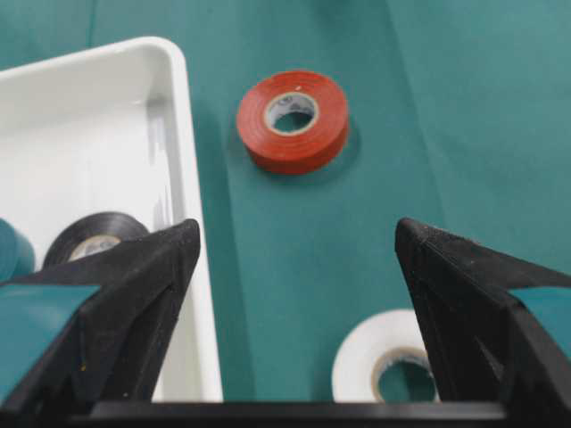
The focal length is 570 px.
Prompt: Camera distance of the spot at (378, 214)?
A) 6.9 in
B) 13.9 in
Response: B)

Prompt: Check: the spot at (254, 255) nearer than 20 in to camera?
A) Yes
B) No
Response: A)

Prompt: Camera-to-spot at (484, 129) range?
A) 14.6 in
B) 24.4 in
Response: A)

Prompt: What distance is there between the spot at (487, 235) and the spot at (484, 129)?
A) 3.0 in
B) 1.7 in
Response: A)

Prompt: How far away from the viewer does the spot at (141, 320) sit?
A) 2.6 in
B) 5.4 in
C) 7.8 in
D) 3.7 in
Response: B)

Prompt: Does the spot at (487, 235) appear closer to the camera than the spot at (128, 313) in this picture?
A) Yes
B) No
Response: B)

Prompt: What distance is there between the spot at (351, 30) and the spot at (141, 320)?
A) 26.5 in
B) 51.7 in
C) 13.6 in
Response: C)

